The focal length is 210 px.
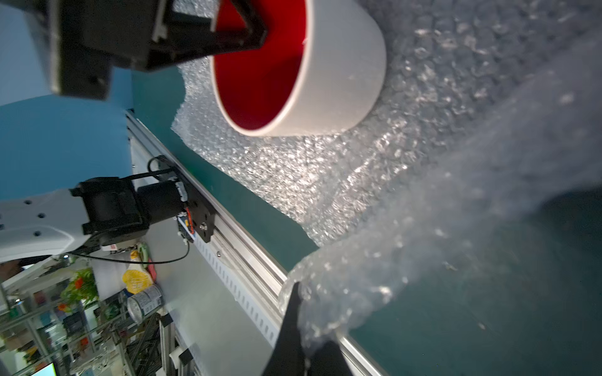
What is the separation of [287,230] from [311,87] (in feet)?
0.542

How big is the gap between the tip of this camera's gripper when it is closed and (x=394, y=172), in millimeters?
99

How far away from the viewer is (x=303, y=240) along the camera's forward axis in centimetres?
22.3

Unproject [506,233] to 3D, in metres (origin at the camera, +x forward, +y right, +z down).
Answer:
(0.123, 0.121, 0.028)

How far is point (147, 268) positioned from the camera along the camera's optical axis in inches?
26.36

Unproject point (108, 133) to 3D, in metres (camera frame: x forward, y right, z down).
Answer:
(0.527, -0.480, -0.114)

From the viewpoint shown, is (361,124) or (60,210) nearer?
(361,124)

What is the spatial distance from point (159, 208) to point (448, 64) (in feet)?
1.308

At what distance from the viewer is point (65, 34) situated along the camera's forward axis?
0.075m

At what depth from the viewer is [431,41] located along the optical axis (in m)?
0.120

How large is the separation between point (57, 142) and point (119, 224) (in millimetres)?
370

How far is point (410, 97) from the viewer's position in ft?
0.427

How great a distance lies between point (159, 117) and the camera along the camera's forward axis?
15.88 inches

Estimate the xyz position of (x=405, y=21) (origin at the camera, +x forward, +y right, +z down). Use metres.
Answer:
(0.126, 0.063, -0.090)

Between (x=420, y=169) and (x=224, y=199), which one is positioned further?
(x=224, y=199)

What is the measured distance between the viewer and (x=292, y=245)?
0.777ft

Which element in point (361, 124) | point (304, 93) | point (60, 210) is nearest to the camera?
point (304, 93)

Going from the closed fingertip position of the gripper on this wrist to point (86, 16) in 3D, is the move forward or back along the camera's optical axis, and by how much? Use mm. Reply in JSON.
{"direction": "back", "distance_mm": 21}

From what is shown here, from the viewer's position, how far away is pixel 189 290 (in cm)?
47.6

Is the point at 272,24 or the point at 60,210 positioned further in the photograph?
the point at 60,210

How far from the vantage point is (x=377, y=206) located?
15.8cm

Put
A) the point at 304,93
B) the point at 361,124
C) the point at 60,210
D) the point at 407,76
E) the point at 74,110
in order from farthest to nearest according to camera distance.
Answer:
the point at 74,110, the point at 60,210, the point at 361,124, the point at 407,76, the point at 304,93

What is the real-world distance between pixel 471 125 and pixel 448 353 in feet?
0.492

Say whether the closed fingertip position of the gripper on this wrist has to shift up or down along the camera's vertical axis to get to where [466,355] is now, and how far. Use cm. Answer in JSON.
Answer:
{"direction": "down", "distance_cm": 6.2}

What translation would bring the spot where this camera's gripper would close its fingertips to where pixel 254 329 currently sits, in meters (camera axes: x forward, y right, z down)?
(0.230, -0.071, 0.162)

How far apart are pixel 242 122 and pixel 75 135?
606 millimetres

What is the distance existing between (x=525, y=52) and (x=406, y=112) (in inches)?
2.14
